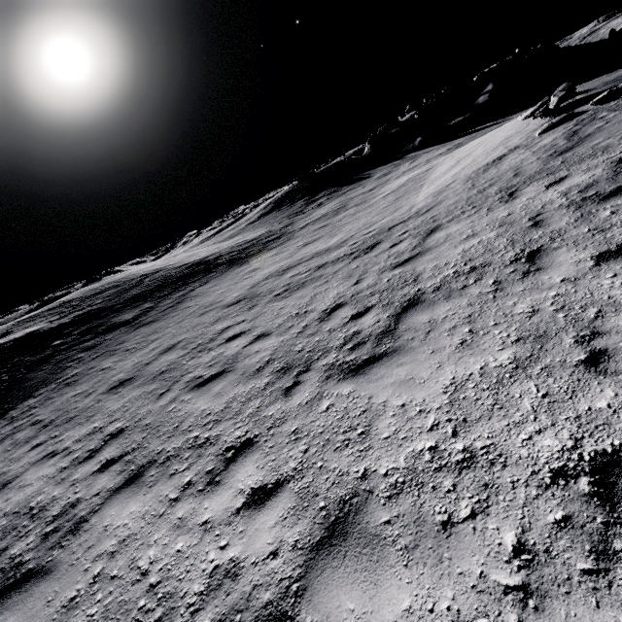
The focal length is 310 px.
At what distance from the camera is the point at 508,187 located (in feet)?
29.2

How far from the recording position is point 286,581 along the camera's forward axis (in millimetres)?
2756

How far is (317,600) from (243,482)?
1.80 m

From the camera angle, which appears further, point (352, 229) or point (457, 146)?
point (457, 146)

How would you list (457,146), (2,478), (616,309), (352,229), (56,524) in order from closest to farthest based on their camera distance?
1. (616,309)
2. (56,524)
3. (2,478)
4. (352,229)
5. (457,146)

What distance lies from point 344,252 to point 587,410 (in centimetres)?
968

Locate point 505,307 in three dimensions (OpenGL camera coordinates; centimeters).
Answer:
(290, 5, -463)

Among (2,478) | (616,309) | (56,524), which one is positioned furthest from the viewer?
(2,478)

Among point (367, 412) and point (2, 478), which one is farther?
point (2, 478)

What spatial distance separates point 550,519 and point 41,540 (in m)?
6.91

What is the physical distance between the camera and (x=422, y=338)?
4.99 meters

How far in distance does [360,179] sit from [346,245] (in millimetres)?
21045

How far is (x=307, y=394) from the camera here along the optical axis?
5.16m

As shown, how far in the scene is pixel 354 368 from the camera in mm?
5160

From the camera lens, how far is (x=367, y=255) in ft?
33.7

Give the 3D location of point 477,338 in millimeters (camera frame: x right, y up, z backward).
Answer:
(2334, -388, -4355)

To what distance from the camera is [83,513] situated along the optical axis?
505 cm

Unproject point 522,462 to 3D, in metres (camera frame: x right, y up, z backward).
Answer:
(1.83, -1.31, -2.69)

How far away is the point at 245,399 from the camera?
232 inches

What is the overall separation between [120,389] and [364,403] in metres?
8.25

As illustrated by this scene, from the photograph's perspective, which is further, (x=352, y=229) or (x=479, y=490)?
(x=352, y=229)

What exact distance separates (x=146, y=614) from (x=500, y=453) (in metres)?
3.79

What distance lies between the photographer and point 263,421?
5.04m
